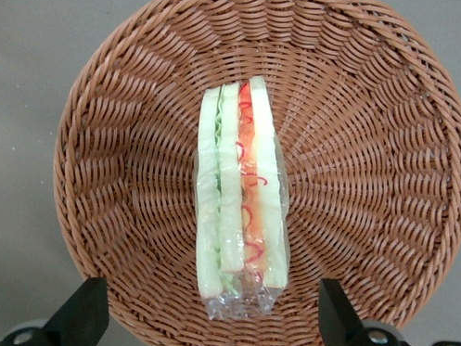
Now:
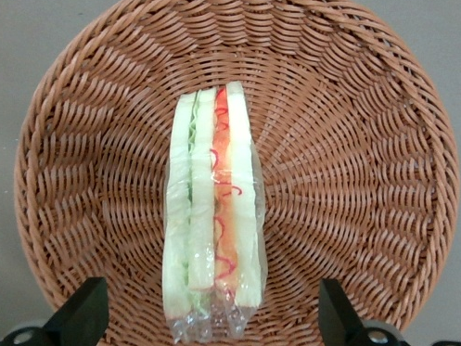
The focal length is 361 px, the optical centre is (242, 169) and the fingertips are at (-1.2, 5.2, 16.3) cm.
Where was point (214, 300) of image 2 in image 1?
[245, 282]
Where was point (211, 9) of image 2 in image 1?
[234, 8]
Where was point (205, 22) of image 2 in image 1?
[229, 20]
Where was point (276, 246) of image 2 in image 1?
[297, 232]
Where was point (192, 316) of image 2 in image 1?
[225, 296]
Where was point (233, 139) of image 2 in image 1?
[257, 132]
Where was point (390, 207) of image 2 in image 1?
[407, 195]
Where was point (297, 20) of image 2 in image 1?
[317, 17]
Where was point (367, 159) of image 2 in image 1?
[384, 148]
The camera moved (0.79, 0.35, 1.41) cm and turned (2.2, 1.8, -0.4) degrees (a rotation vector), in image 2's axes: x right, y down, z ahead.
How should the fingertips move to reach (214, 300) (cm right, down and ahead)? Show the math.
Same point in image 1: (245, 282)
Lens distortion: small
With the camera's turn undone = (245, 282) rotated by (-2.2, -1.8, 0.4) degrees = (233, 297)
Disparity in x = 233 - 214 = 19 px
Pixels from centre = 233 - 242 = -9 px
Depth = (focal length × move right - pixels from centre × move ahead) / disparity = (361 × 0.79 - (-9) × 1.41) / 19 = (285.19 - (-12.69)) / 19 = 297.88 / 19 = 15.7 cm
Right of the camera = (x - centre x) × depth / focal length = (214 - 242) × 15.7 / 361 = -1.2 cm
Down from the camera = (y - centre y) × depth / focal length = (300 - 169) × 15.7 / 361 = 5.7 cm
From the fingertips = (right, down, depth) - fingertips = (-1.2, 5.7, 15.7) - (-1.2, 5.2, 16.3) = (0.0, 0.5, -0.6) cm
If I closed now, would that point be between the fingertips? yes
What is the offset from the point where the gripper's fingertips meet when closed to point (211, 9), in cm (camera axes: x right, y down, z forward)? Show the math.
Same point in image 1: (234, 8)
Lens distortion: small
With the camera's turn undone = (234, 8) rotated by (-2.2, -1.8, 0.4) degrees = (224, 24)
Disparity in y = 24 - 9 = 15 px
Pixels from centre = 24 - 169 = -145 px
Depth = (focal length × move down - pixels from centre × move ahead) / disparity = (361 × 0.35 - (-145) × 1.41) / 15 = (126.35 - (-204.45)) / 15 = 330.8 / 15 = 22.1 cm
Right of the camera = (x - centre x) × depth / focal length = (211 - 242) × 22.1 / 361 = -1.9 cm
Down from the camera = (y - centre y) × depth / focal length = (9 - 169) × 22.1 / 361 = -9.8 cm
From the fingertips = (right, down, depth) - fingertips = (-1.9, -9.8, 22.1) - (-1.2, 5.2, 16.3) = (-0.7, -15.0, 5.8) cm
If I closed now, would that point be between the fingertips? no
